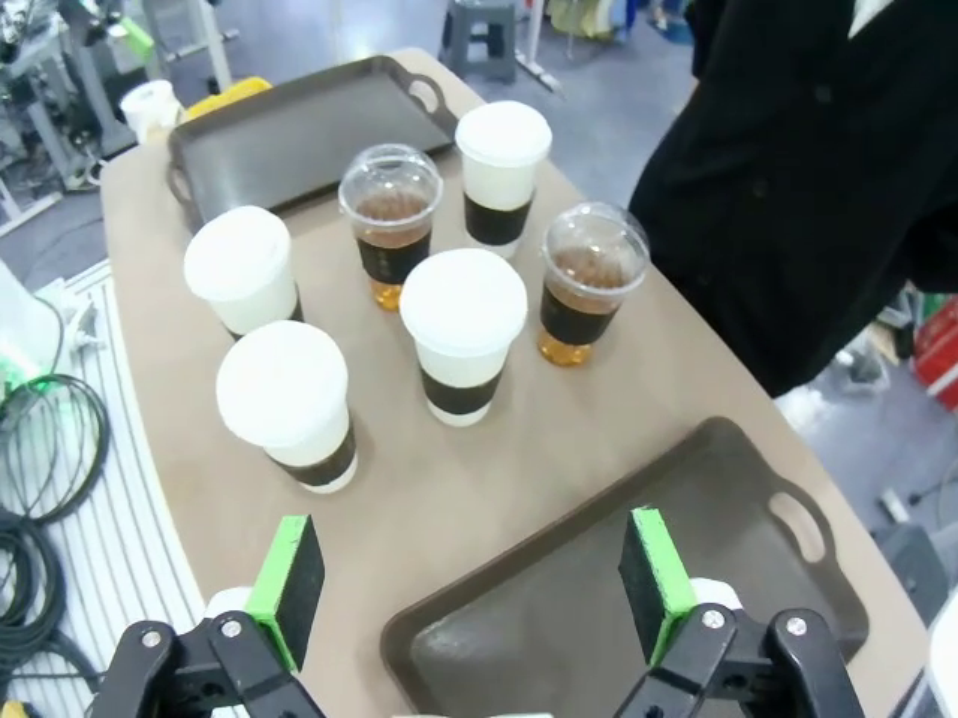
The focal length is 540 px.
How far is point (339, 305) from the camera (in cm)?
56.7
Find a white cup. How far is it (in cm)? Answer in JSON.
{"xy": [503, 138], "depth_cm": 46.9}
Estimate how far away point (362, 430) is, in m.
0.497
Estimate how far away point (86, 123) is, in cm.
188.7
